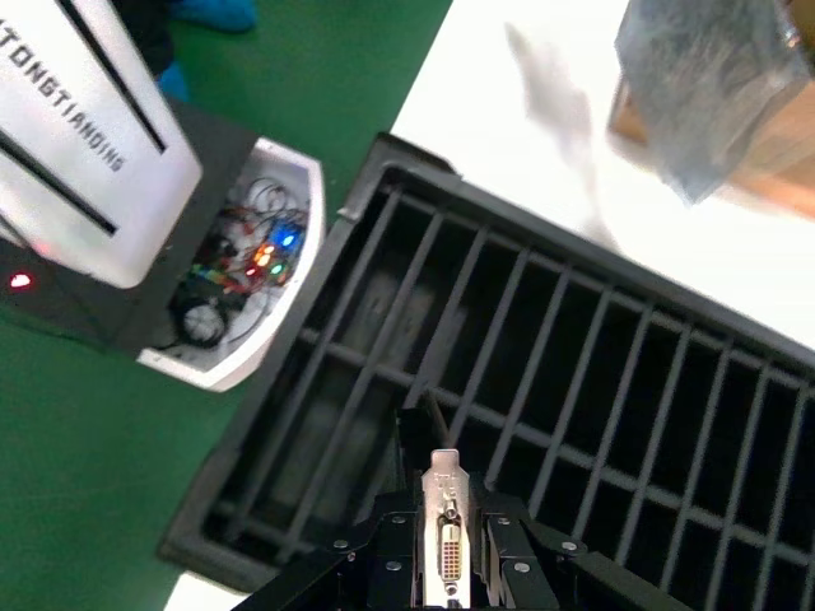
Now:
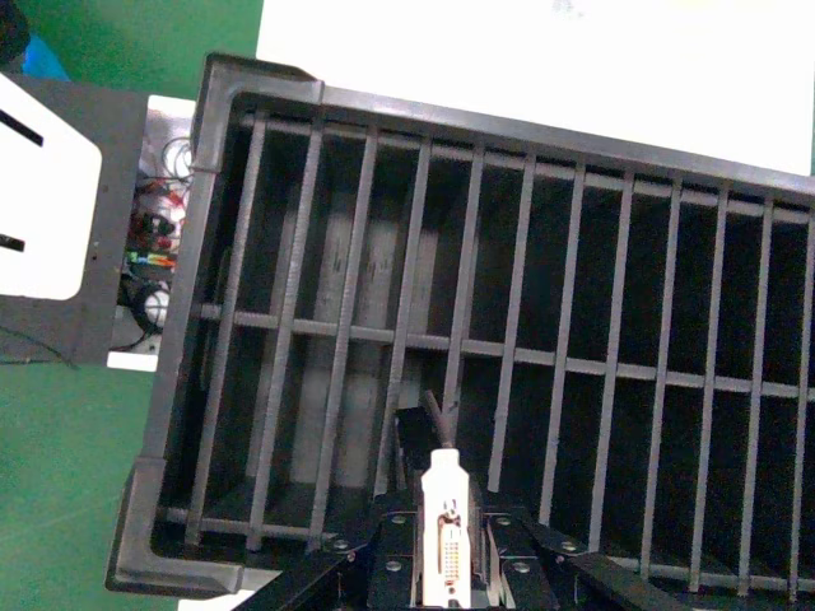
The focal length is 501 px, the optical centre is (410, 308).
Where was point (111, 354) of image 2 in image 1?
[145, 350]
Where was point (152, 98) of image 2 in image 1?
[260, 139]
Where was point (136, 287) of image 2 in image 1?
[185, 296]
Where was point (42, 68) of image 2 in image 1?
[173, 89]
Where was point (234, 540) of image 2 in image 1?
[268, 548]
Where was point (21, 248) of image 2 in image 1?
[111, 233]
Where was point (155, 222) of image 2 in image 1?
[223, 243]
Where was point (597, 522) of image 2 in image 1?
out of view
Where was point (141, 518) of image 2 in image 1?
[202, 500]
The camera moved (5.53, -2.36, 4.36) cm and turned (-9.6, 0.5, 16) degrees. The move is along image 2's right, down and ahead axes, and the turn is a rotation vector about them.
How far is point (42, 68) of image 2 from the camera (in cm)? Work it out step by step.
In image 1: (173, 89)
Lens distortion: small
Corrected for the turn = (173, 89) rotated by (9.6, -0.5, -16) degrees = (80, 64)
Disparity in x = 80 - 42 = 38 px
Pixels from centre = 80 - 410 = -330 px
Depth = (focal length * move right - pixels from centre * move ahead) / disparity = (501 * 5.53 - (-330) * 4.36) / 38 = (2770.53 - (-1438.8)) / 38 = 4209.33 / 38 = 110.8 cm
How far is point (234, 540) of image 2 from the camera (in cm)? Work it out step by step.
In image 1: (268, 548)
Lens distortion: small
Corrected for the turn = (268, 548) rotated by (9.6, -0.5, -16) degrees = (329, 481)
Disparity in x = 329 - 234 = 95 px
Pixels from centre = 329 - 410 = -81 px
Depth = (focal length * move right - pixels from centre * move ahead) / disparity = (501 * 5.53 - (-81) * 4.36) / 95 = (2770.53 - (-353.16)) / 95 = 3123.69 / 95 = 32.9 cm
